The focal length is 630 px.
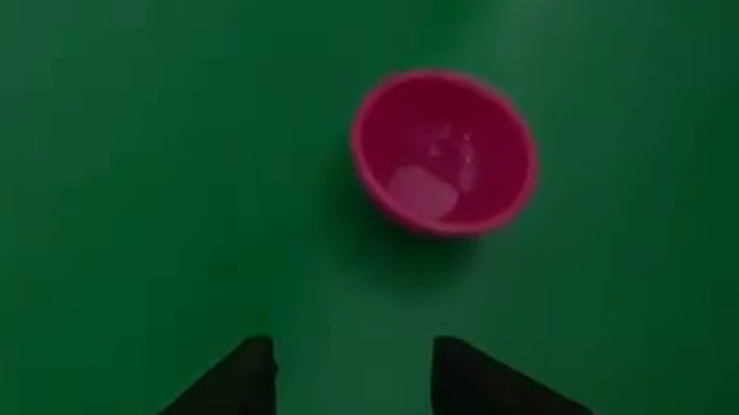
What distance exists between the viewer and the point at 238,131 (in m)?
0.437

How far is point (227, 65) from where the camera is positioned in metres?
0.463

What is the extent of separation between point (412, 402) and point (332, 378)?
0.162ft

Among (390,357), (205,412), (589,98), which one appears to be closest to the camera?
(205,412)

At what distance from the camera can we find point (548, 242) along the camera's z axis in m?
0.451

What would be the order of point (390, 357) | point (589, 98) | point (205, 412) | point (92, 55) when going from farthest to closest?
point (589, 98) > point (92, 55) > point (390, 357) > point (205, 412)

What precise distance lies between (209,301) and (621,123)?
353mm

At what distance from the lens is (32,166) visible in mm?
387

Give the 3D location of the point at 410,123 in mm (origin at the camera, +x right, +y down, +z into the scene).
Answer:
(25, -54, 419)

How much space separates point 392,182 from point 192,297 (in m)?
0.148

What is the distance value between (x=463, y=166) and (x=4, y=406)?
30.9 centimetres

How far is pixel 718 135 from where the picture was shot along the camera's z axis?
21.42 inches

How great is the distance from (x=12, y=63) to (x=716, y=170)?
53.1cm

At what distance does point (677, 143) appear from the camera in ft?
1.734

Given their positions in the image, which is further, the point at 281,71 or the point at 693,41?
the point at 693,41

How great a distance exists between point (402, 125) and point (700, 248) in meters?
0.242

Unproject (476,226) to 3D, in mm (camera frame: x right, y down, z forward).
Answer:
(58, 11, 356)

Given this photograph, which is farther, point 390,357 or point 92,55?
point 92,55

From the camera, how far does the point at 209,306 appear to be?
0.369 metres

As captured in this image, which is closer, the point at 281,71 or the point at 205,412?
the point at 205,412

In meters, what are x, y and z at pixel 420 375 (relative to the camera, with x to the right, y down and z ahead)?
(0.030, 0.101, 0.380)

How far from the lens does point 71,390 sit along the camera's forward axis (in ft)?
1.072

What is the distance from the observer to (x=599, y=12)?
58.6 centimetres
